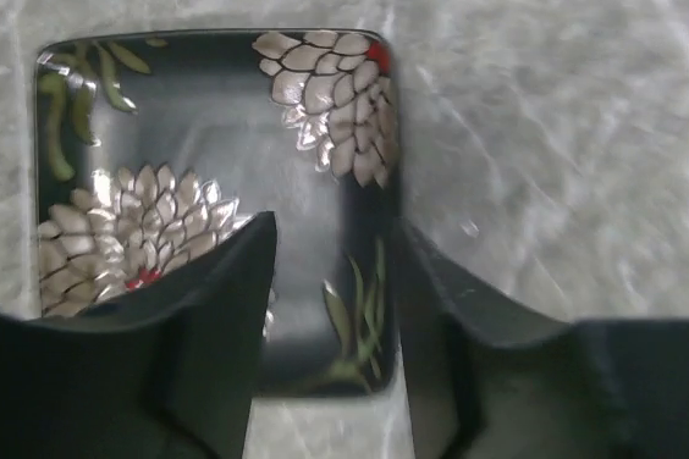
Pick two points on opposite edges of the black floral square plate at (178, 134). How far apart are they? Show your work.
Actual size ≈ 19.3 cm
Opposite edges: (37, 213), (396, 213)
Size in the image = 396 - 37 = 359 px
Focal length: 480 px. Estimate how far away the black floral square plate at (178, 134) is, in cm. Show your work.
Distance from the camera = focal length * actual size / size in the image = 480 * 19.3 / 359 = 25.8 cm
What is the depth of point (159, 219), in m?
0.267
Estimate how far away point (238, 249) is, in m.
0.112
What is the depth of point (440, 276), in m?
0.096
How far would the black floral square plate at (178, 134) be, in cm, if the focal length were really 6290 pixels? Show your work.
Distance from the camera = focal length * actual size / size in the image = 6290 * 19.3 / 359 = 338.2 cm
